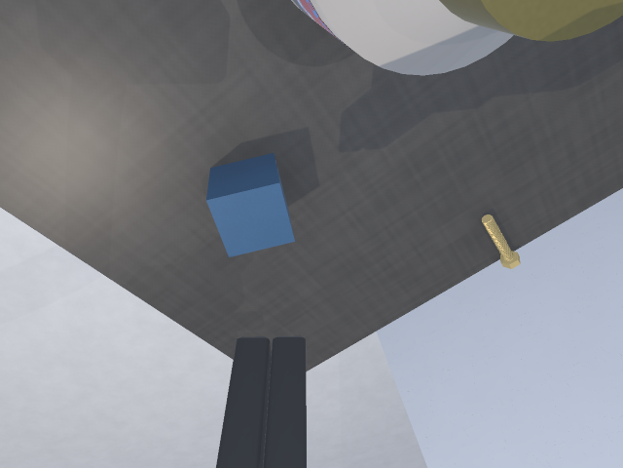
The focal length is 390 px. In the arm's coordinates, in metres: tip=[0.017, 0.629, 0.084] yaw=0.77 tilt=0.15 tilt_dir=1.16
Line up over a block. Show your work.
Block: pixel (249, 205)
Where the gripper would land: (262, 238)
Offset right in the image ~ -0.004 m
Offset up in the image ~ 0.016 m
Image right, in the arm's axes = (cos(yaw), sin(yaw)) = (cos(0.77), sin(0.77)) = (0.718, 0.696)
Image up, in the arm's axes = (-sin(yaw), cos(yaw)) = (-0.696, 0.718)
Move = offset right * image right + offset up * image up = -0.004 * (0.718, 0.696) + 0.016 * (-0.696, 0.718) = (-0.014, 0.009) m
Goal = tip + move = (0.017, 0.629) + (-0.014, 0.009) = (0.003, 0.638) m
Distance to move = sqrt((-0.014)**2 + 0.009**2) = 0.017 m
Already lined up (within 0.02 m)? 0.017 < 0.02, so yes
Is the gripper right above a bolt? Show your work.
Bolt: pixel (500, 243)
Where the gripper would land: (262, 238)
Offset right in the image ~ 0.131 m
Offset up in the image ~ -0.034 m
Image right, in the arm's axes = (cos(yaw), sin(yaw)) = (cos(0.77), sin(0.77)) = (0.718, 0.696)
Image up, in the arm's axes = (-sin(yaw), cos(yaw)) = (-0.696, 0.718)
Move = offset right * image right + offset up * image up = 0.131 * (0.718, 0.696) + (-0.034) * (-0.696, 0.718) = (0.118, 0.067) m
Goal = tip + move = (0.017, 0.629) + (0.118, 0.067) = (0.135, 0.696) m
Distance to move = sqrt(0.118**2 + 0.067**2) = 0.136 m
Lined up (within 0.02 m)? 0.136 >= 0.02, so no
